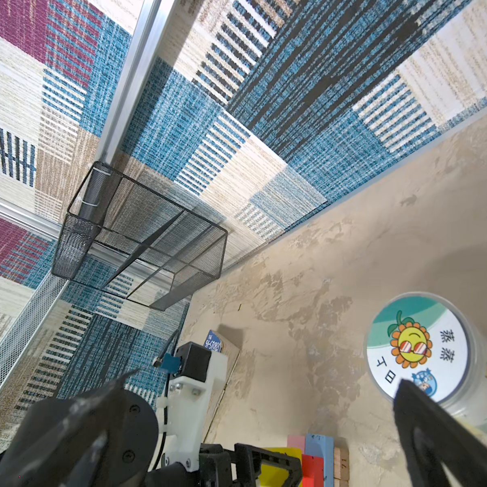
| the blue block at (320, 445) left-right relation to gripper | right |
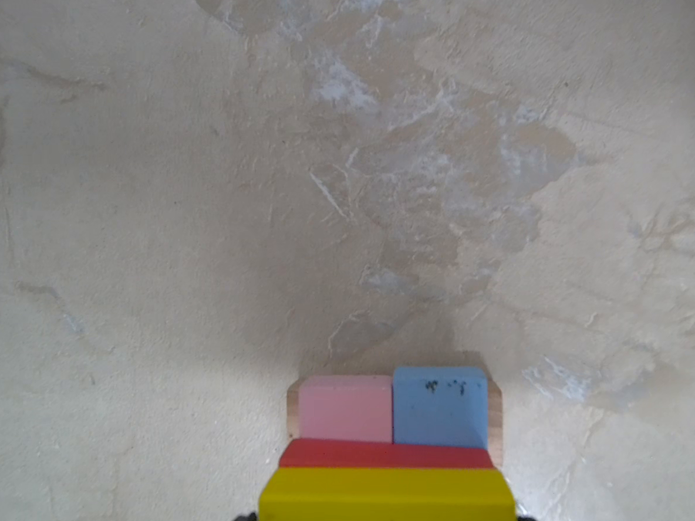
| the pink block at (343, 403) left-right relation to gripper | left |
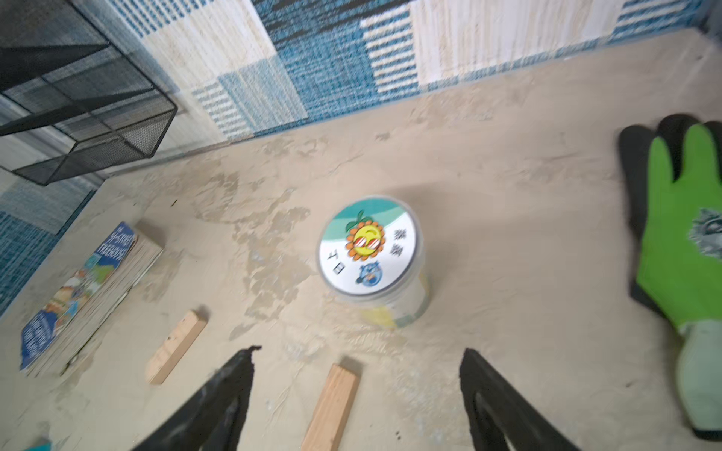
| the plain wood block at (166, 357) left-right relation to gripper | left |
